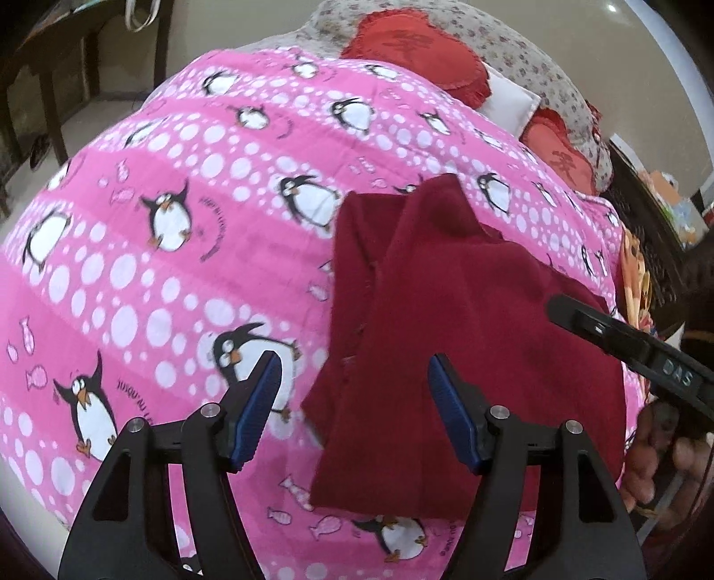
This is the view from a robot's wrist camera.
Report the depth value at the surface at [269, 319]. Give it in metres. 0.159
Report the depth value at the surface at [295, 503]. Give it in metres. 0.117
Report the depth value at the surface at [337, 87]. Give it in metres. 0.265
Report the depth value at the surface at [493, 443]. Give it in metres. 0.063
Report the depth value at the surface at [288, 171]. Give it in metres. 0.211
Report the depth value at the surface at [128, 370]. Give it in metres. 0.111
